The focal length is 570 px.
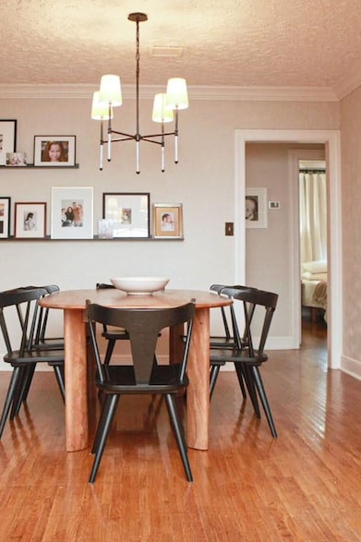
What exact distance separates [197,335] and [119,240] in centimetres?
222

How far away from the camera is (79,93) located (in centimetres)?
497

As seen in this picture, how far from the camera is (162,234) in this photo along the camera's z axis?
5.07 metres

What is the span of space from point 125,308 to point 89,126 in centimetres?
295

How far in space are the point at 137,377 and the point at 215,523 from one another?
691 mm

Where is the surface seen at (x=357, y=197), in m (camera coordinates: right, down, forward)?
(1.45, -0.61, 4.79)

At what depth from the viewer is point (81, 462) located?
2693mm

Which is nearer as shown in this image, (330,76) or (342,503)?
(342,503)

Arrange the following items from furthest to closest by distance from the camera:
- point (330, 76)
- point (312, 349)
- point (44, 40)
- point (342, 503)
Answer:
point (312, 349) > point (330, 76) > point (44, 40) > point (342, 503)

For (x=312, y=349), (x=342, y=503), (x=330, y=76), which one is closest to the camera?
(x=342, y=503)

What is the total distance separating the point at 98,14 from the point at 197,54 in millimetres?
1007

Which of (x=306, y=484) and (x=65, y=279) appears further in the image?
(x=65, y=279)

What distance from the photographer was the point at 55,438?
303 cm

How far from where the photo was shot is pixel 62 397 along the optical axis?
12.9 ft

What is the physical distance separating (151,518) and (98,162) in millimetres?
3523

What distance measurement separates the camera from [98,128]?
4988 millimetres

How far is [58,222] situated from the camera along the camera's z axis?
4993 millimetres

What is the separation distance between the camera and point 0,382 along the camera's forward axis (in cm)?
448

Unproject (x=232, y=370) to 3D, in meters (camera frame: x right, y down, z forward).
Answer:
(0.45, 0.88, 5.08)

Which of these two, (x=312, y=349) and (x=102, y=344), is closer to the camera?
(x=102, y=344)

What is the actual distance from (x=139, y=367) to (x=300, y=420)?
4.55ft

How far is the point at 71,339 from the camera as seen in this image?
289 centimetres

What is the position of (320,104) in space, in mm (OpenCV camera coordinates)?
(1240, -1476, 5170)
